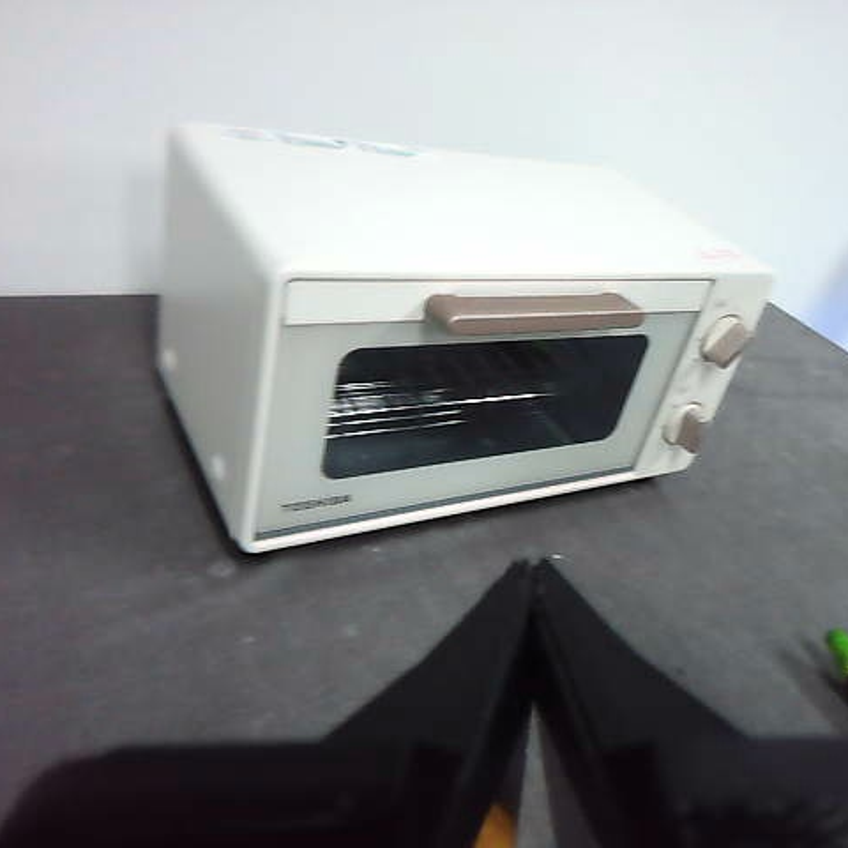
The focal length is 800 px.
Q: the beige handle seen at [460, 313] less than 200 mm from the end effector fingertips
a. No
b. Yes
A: a
